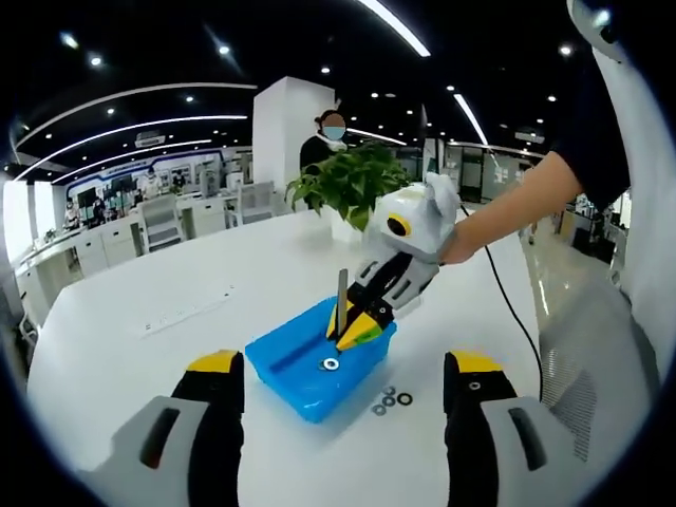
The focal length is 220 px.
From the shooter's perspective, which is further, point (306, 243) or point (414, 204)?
point (306, 243)

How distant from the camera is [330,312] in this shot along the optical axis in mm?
348

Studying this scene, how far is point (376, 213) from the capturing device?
0.229 meters

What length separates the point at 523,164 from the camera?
389.5cm

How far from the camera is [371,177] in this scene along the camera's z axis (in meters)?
0.619

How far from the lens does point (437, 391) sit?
225 mm

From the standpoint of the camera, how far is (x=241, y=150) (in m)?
5.412

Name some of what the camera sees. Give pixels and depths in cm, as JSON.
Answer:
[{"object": "potted plant", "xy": [349, 185], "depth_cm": 62.4}, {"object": "blue container", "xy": [277, 364], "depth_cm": 27.0}]

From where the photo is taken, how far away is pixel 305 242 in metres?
0.770

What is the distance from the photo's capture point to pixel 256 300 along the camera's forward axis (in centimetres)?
42.9

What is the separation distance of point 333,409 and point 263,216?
2.636m

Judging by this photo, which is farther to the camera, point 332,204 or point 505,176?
point 505,176

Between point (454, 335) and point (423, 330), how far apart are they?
0.056 meters

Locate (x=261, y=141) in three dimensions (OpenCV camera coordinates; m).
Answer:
(-1.370, -1.914, 3.241)

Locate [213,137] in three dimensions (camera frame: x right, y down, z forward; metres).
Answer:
(-3.429, -3.108, 4.628)

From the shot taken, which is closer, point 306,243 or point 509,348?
point 509,348

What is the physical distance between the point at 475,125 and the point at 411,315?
18.534 feet

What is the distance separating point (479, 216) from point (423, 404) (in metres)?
0.239
